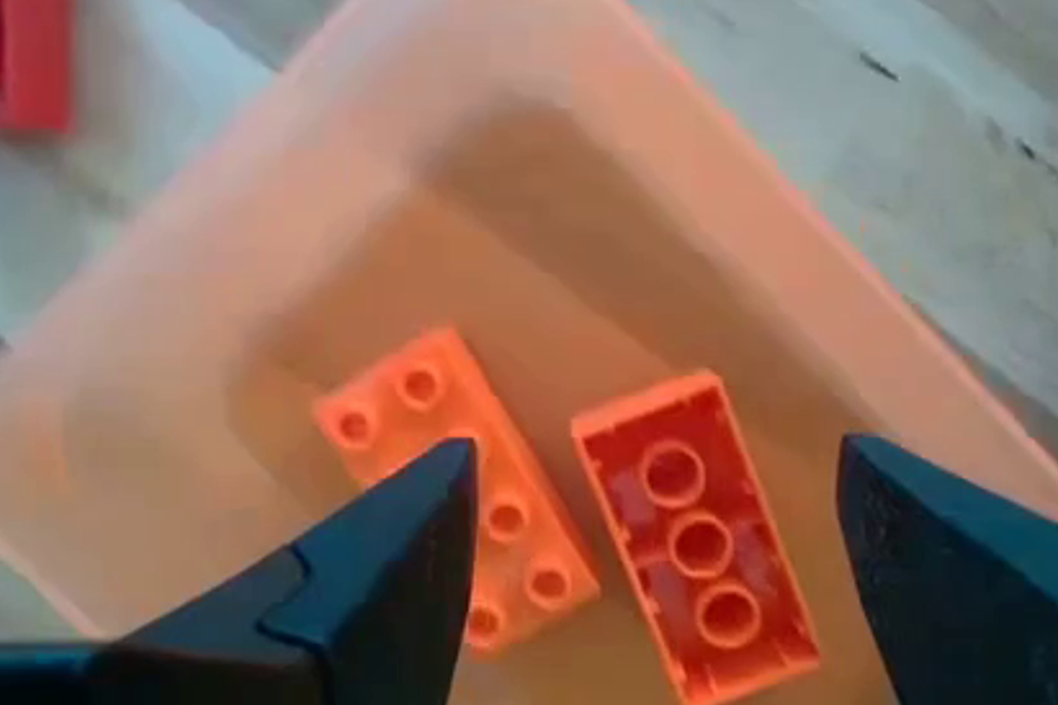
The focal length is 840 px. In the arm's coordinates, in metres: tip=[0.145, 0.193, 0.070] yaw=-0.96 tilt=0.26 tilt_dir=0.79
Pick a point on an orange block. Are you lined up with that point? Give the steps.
Orange block: at (660, 441)
Where the gripper would land: (654, 409)
Gap right in the picture ≈ 0.001 m
Gap up in the picture ≈ -0.006 m
Picture right, in the arm's axes = (cos(yaw), sin(yaw)) = (cos(-0.96), sin(-0.96)) = (0.574, -0.819)
Picture up, in the arm's axes = (-sin(yaw), cos(yaw)) = (0.819, 0.574)
Move = gap right × picture right + gap up × picture up = 0.001 × (0.574, -0.819) + (-0.006) × (0.819, 0.574) = (-0.004, -0.004) m
Target = tip + move = (0.145, 0.193) + (-0.004, -0.004) = (0.141, 0.189) m
Distance to move = √((-0.004)² + (-0.004)²) = 0.006 m
Lined up (within 0.02 m)? 0.006 < 0.02, so yes
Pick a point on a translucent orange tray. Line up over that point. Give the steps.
Translucent orange tray: at (482, 173)
Where the gripper would land: (654, 409)
Gap right in the picture ≈ -0.038 m
Gap up in the picture ≈ 0.045 m
Picture right, in the arm's axes = (cos(yaw), sin(yaw)) = (cos(-0.96), sin(-0.96)) = (0.574, -0.819)
Picture up, in the arm's axes = (-sin(yaw), cos(yaw)) = (0.819, 0.574)
Move = gap right × picture right + gap up × picture up = -0.038 × (0.574, -0.819) + 0.045 × (0.819, 0.574) = (0.015, 0.057) m
Target = tip + move = (0.145, 0.193) + (0.015, 0.057) = (0.160, 0.250) m
Distance to move = √(0.015² + 0.057²) = 0.059 m
Lined up already (within 0.02 m)? 0.059 ≥ 0.02, so no
